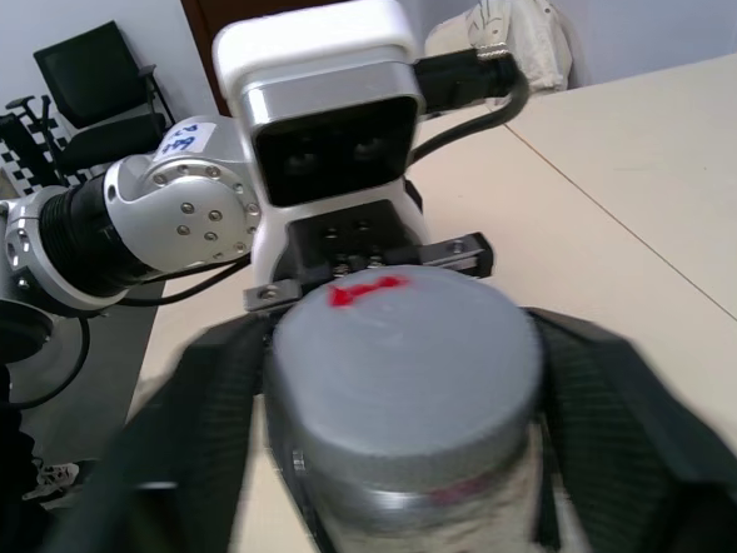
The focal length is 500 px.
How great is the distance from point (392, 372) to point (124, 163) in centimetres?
18.9

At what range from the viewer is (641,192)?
17.46 inches

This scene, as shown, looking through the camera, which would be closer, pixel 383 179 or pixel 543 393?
pixel 543 393

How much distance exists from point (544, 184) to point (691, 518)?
455 mm

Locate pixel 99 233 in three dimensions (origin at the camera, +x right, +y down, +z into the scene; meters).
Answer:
(-0.124, -0.020, 0.223)

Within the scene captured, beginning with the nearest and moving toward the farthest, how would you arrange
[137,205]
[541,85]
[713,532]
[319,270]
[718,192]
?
[713,532] < [319,270] < [137,205] < [718,192] < [541,85]

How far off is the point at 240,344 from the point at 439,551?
48 millimetres

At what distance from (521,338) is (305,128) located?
6.7 cm

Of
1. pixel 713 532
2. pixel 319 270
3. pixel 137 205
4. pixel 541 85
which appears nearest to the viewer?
pixel 713 532

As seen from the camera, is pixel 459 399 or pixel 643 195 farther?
pixel 643 195

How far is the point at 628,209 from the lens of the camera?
0.426 metres

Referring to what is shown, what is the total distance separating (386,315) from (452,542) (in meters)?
0.039

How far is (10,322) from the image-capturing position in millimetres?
232

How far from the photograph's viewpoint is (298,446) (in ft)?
0.259

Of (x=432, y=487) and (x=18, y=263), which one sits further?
(x=18, y=263)

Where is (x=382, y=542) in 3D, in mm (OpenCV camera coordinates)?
(2, 43, 79)

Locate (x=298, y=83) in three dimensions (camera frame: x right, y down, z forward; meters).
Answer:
(-0.016, -0.043, 0.110)

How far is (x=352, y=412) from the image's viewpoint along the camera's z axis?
75 mm

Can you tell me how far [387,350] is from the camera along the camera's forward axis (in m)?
0.084

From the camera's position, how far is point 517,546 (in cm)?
8.8

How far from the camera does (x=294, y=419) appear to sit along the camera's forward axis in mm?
79

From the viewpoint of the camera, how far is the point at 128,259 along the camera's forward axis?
0.231 metres
